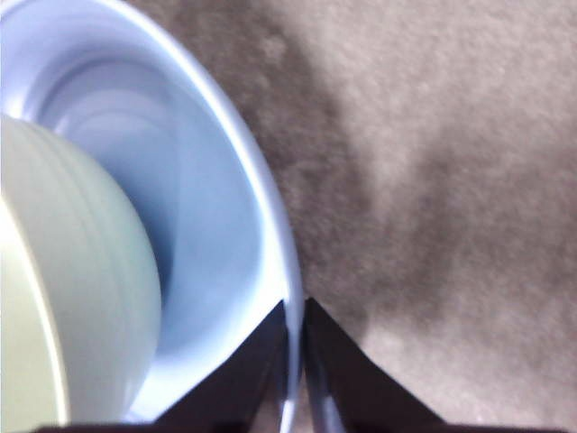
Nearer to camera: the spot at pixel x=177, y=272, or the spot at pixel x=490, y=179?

It's the spot at pixel x=490, y=179.

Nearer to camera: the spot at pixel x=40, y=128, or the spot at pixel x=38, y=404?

It's the spot at pixel x=40, y=128.

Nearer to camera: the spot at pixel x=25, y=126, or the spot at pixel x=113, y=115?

It's the spot at pixel x=25, y=126.

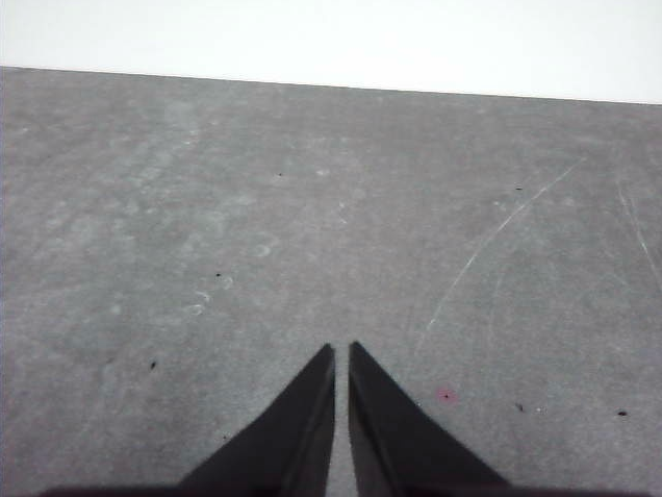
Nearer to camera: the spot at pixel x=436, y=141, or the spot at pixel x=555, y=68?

It's the spot at pixel x=436, y=141.

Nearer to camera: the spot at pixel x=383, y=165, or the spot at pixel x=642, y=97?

It's the spot at pixel x=383, y=165.

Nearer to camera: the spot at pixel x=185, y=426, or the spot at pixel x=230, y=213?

It's the spot at pixel x=185, y=426.

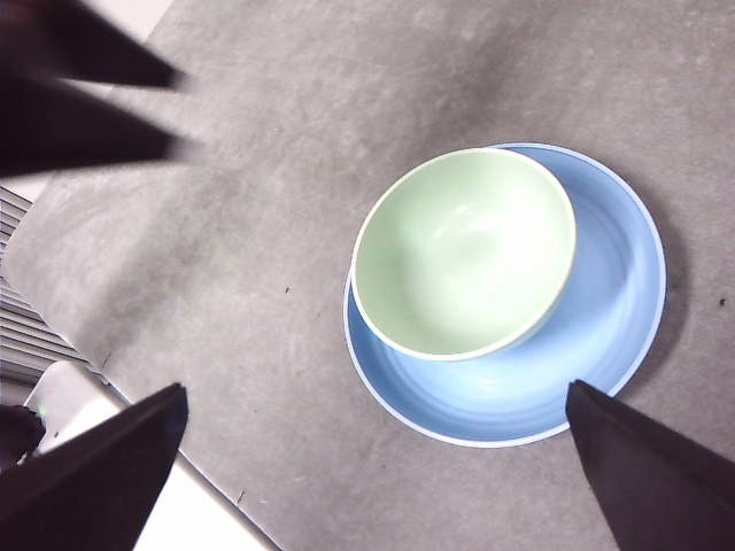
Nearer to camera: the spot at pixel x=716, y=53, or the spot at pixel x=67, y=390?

It's the spot at pixel x=716, y=53.

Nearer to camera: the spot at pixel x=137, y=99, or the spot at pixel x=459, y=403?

It's the spot at pixel x=459, y=403.

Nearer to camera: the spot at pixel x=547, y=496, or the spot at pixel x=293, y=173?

It's the spot at pixel x=547, y=496.

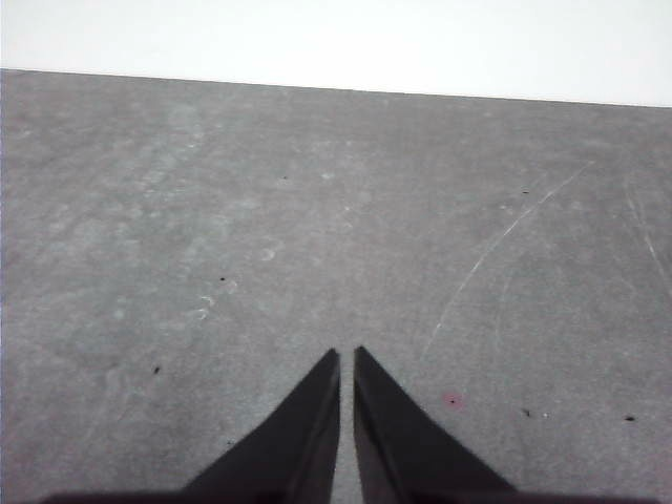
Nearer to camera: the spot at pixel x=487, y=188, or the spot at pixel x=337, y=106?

It's the spot at pixel x=487, y=188.

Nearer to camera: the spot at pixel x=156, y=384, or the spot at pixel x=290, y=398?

It's the spot at pixel x=290, y=398.

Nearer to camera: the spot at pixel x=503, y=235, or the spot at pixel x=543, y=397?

It's the spot at pixel x=543, y=397.

